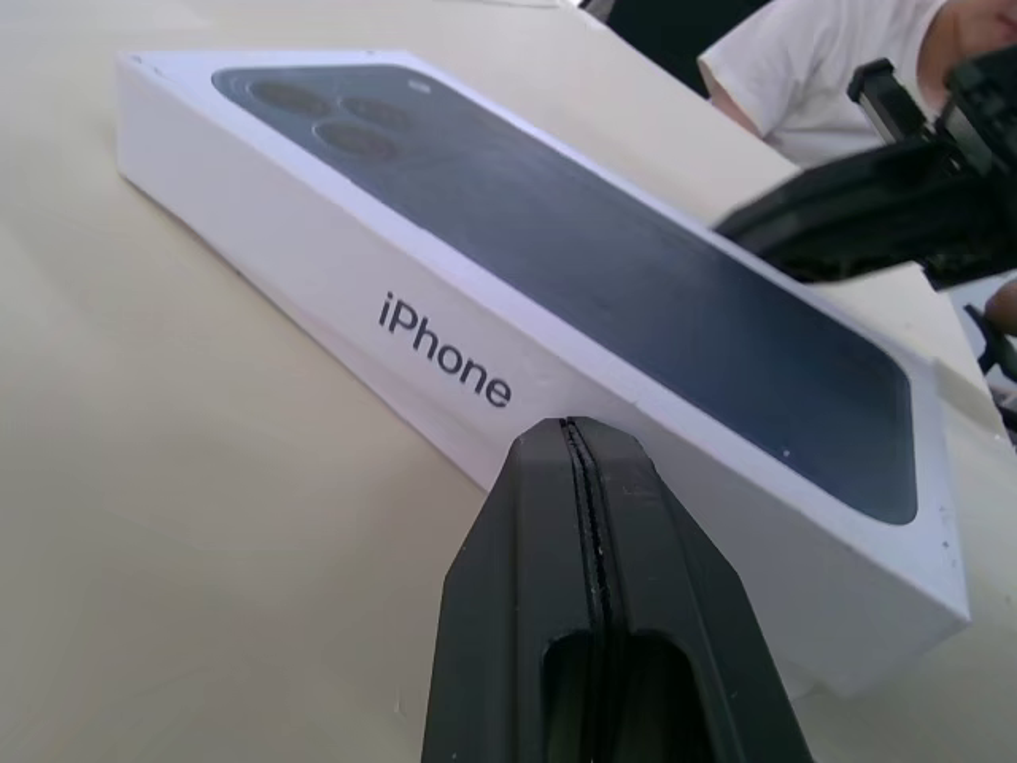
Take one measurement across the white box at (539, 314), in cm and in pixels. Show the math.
Physical size ≈ 18.3 cm
Edges: (146, 54), (965, 596)
Size in the image = √((965 − 146)² + (596 − 54)²) = 982 px
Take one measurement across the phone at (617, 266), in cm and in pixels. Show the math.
Physical size ≈ 16.9 cm
Edges: (307, 66), (914, 459)
Size in the image = √((914 − 307)² + (459 − 66)²) = 723 px
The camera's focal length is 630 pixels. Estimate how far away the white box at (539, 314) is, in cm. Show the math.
Distance from the camera = focal length × physical size / size in the image = 630 × 18.3 / 982 = 11.7 cm
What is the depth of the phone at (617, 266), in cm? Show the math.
Distance from the camera = focal length × physical size / size in the image = 630 × 16.9 / 723 = 14.7 cm
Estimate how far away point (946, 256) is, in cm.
17.4
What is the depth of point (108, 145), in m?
0.146
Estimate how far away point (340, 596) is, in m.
0.093
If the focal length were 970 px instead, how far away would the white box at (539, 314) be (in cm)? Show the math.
Distance from the camera = focal length × physical size / size in the image = 970 × 18.3 / 982 = 18.1 cm
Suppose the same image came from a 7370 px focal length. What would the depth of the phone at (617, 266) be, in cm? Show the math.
Distance from the camera = focal length × physical size / size in the image = 7370 × 16.9 / 723 = 172.3 cm
